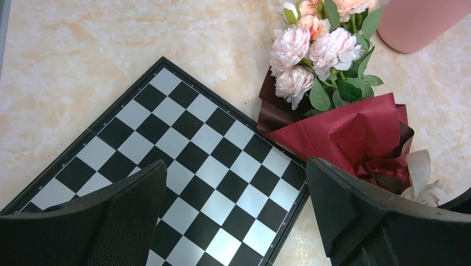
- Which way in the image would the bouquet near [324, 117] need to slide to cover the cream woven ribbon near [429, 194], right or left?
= right
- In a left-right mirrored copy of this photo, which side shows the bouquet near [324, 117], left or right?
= left
